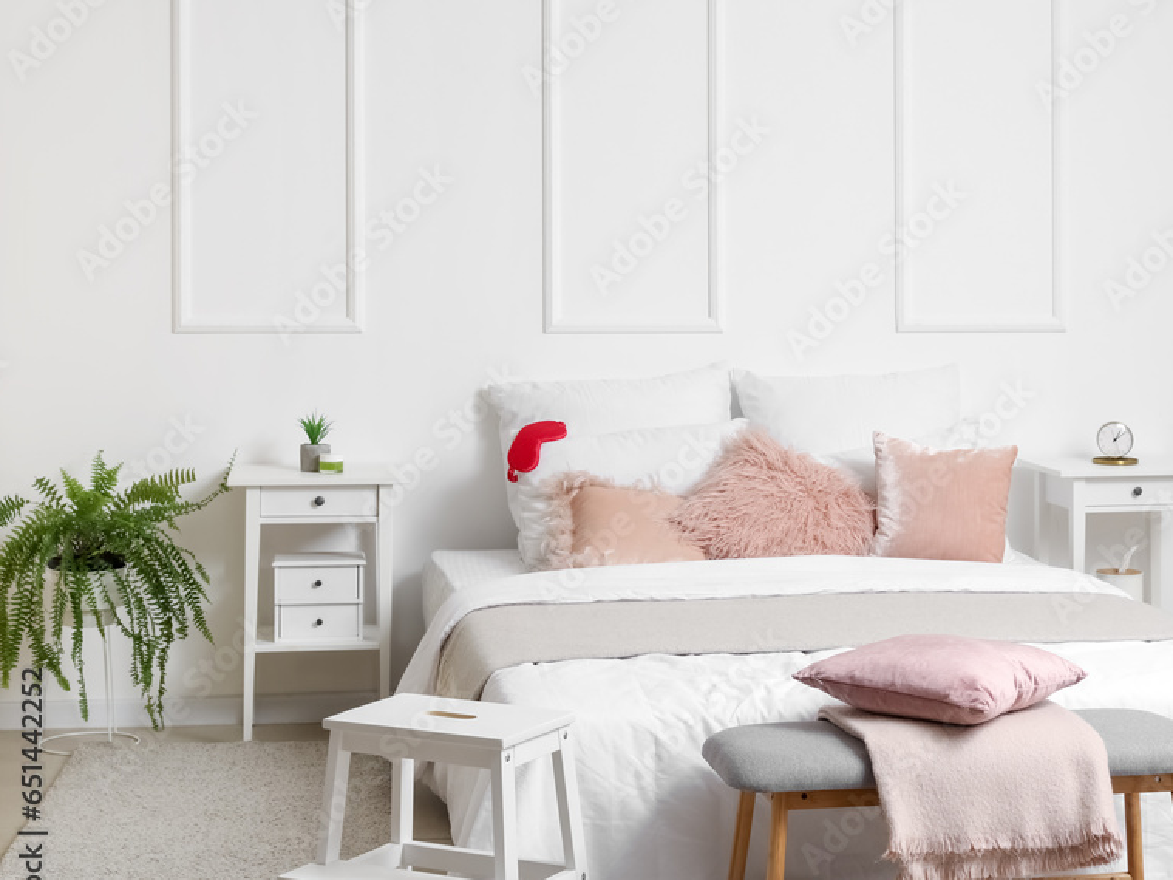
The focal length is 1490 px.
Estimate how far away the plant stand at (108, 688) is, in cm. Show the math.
Opposite edges: (107, 627), (107, 740)
Physical size ≈ 31.2 cm
Apparent size = 740 - 627 = 113 px
Depth = focal length · physical size / apparent size = 1490 · 31.2 / 113 = 411.4 cm
